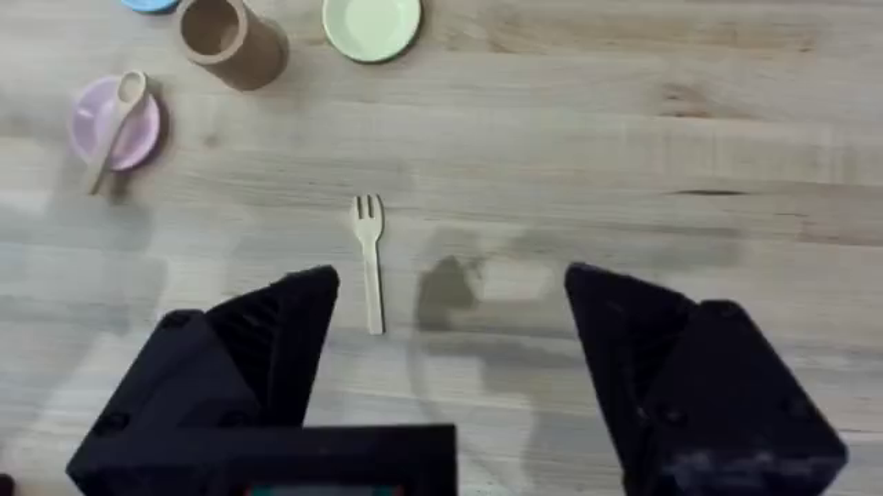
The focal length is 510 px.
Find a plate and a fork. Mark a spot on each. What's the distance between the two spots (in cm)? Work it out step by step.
Plate: pixel (140, 138), depth ≈ 42.0 cm
Fork: pixel (369, 255), depth ≈ 40.4 cm
Gap in the image plane ≈ 21.6 cm
Depth gap = 42.0 - 40.4 = 1.6 cm
Straight-line distance = √(gap in the image plane² + depth gap²) = √(21.6² + 1.6²) = 21.7 cm
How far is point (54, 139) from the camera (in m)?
0.435
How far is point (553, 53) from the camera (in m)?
0.402
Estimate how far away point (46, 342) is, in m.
0.429
